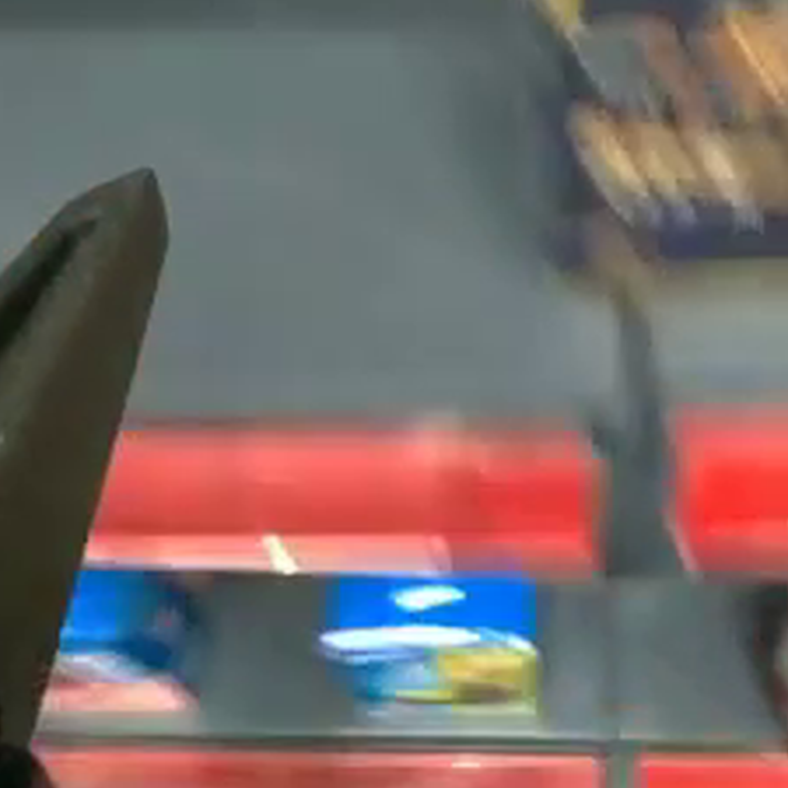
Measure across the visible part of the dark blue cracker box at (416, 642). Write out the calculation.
True size ≈ 10.0 cm
Endpoints: (320, 642), (537, 642)
Apparent size = 537 - 320 = 217 px
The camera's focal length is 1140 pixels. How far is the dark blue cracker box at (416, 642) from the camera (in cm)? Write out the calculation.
Distance = focal length × true size / apparent size = 1140 × 10.0 / 217 = 52.5 cm
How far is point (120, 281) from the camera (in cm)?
11.0
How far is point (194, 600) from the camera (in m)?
0.614
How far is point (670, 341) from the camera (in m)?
0.287
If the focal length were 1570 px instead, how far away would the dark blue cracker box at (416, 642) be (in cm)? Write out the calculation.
Distance = focal length × true size / apparent size = 1570 × 10.0 / 217 = 72.4 cm
